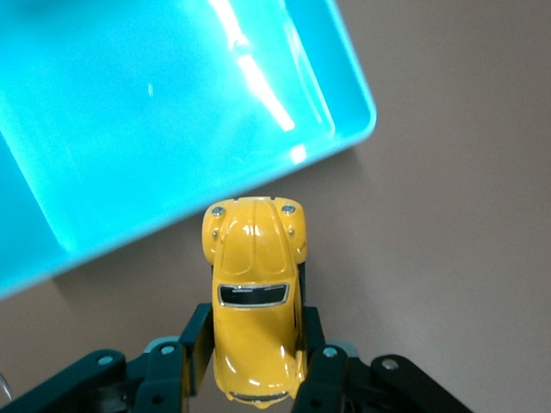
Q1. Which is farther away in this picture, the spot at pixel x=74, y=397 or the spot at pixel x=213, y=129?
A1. spot at pixel x=213, y=129

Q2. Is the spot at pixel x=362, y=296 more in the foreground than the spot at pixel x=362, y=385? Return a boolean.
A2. false

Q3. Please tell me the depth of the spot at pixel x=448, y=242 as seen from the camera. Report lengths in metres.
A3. 0.331

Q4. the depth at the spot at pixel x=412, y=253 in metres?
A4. 0.333

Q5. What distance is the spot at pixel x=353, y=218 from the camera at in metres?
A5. 0.329

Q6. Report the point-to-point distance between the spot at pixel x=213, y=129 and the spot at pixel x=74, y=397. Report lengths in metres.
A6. 0.263

